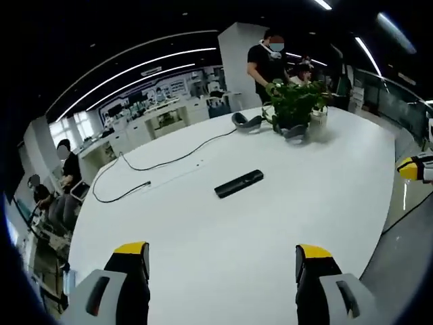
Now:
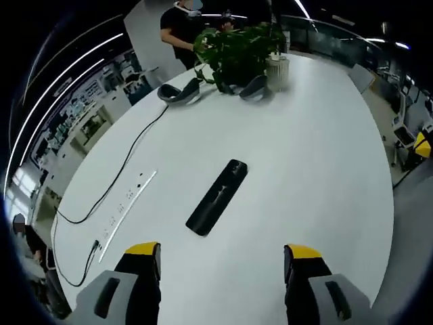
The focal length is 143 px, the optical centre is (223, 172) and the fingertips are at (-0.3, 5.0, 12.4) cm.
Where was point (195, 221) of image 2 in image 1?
[220, 189]
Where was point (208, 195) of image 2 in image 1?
[235, 180]
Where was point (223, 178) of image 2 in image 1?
[247, 176]
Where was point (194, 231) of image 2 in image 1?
[217, 194]
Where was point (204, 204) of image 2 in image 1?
[230, 184]
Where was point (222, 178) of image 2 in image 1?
[247, 176]
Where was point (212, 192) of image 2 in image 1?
[238, 180]
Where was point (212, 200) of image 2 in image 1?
[236, 184]
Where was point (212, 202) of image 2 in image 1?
[236, 185]
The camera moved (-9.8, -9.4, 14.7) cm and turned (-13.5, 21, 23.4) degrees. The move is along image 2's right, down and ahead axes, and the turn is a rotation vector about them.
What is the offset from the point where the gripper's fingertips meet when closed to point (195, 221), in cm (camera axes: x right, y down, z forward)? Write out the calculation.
Match in image 1: (220, 189)
Lens distortion: small
Corrected for the turn = (220, 189) rotated by (13.5, -21, -23.4) degrees = (167, 167)
Disparity in y = 167 - 221 = -54 px
Pixels from centre = 167 - 172 = -5 px
Depth = (focal length × move down - pixels from centre × move ahead) / disparity = (143 × (-9.4) - (-5) × 14.7) / (-54) = (-1344.2 - (-73.5)) / (-54) = -1270.7 / (-54) = 23.5 cm
Right of the camera ≈ -4.7 cm
Down from the camera ≈ 8.4 cm
Offset = (right, down, depth) - fingertips = (-4.7, 8.4, 23.5) - (-0.3, 5.0, 12.4) = (-4.4, 3.4, 11.1) cm
Between the fingers? no
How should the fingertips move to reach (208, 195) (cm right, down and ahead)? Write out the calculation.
Match in image 1: (235, 180)
Lens distortion: small
Corrected for the turn = (235, 180) rotated by (13.5, -21, -23.4) degrees = (178, 152)
Disparity in y = 152 - 195 = -43 px
Pixels from centre = 152 - 172 = -20 px
Depth = (focal length × move down - pixels from centre × move ahead) / disparity = (143 × (-9.4) - (-20) × 14.7) / (-43) = (-1344.2 - (-294)) / (-43) = -1050.2 / (-43) = 24.4 cm
Right of the camera = (x - centre x) × depth / focal length = (208 - 223) × 24.4 / 143 = -2.6 cm
Down from the camera = (y - centre y) × depth / focal length = (195 - 172) × 24.4 / 143 = 3.9 cm
Offset = (right, down, depth) - fingertips = (-2.6, 3.9, 24.4) - (-0.3, 5.0, 12.4) = (-2.3, -1.1, 12.0) cm
Between the fingers? no
